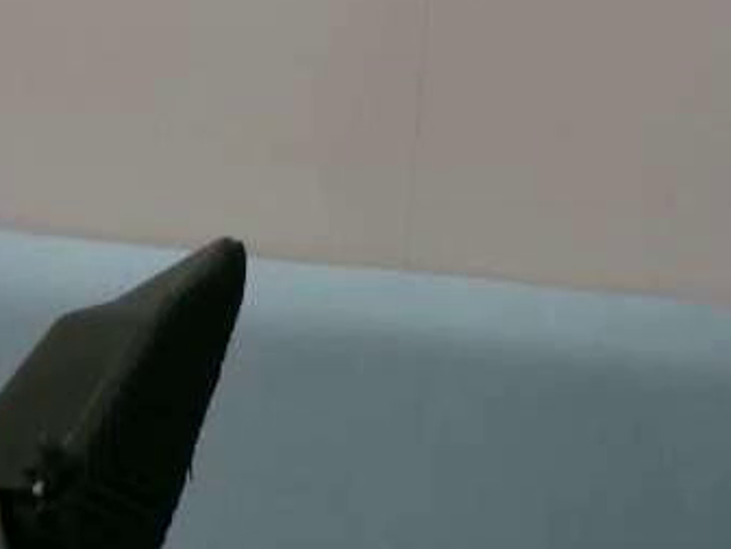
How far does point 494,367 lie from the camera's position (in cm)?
75.2

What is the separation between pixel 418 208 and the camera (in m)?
0.814

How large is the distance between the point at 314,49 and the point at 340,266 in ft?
0.594

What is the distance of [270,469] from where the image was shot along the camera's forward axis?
77.4 centimetres

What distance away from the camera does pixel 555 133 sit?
798mm

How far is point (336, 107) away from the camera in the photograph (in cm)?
79.3

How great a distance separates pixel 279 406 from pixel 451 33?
359 millimetres

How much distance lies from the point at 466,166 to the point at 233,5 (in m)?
0.284

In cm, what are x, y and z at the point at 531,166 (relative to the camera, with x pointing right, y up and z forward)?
(19.5, 9.4, 80.5)

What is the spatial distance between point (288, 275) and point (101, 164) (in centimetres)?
22.4

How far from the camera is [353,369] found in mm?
761

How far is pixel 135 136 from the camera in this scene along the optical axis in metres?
0.800

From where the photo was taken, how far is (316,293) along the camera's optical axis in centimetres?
77.2

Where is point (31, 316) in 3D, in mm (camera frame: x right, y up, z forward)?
(-339, -33, 774)

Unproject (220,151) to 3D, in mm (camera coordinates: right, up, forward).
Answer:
(-156, 101, 803)

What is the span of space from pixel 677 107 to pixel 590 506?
14.35 inches

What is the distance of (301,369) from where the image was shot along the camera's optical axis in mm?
763

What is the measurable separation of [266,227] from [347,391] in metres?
0.171
